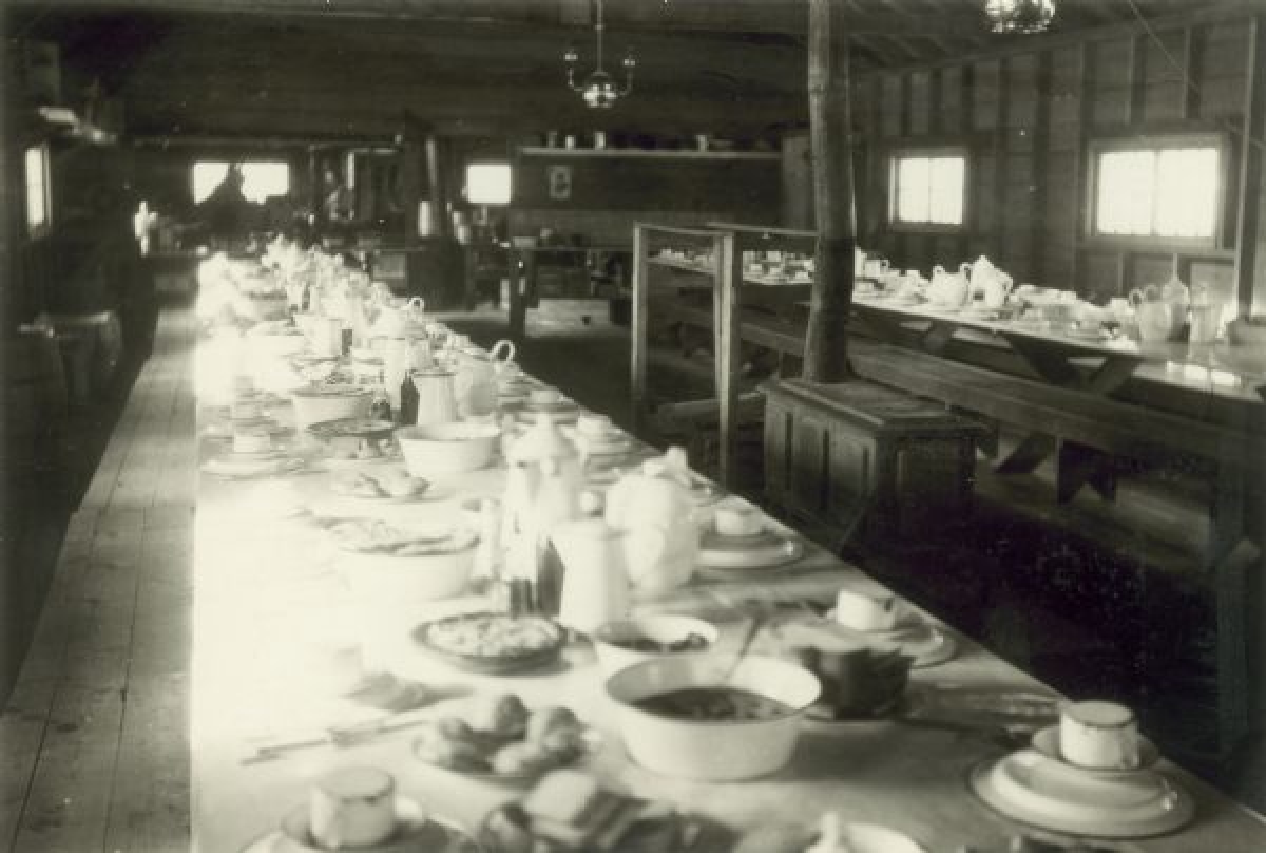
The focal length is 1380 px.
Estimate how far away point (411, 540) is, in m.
2.658
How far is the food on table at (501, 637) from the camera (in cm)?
221.9
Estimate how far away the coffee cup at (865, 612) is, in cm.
235.2
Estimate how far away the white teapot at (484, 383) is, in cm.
459.4
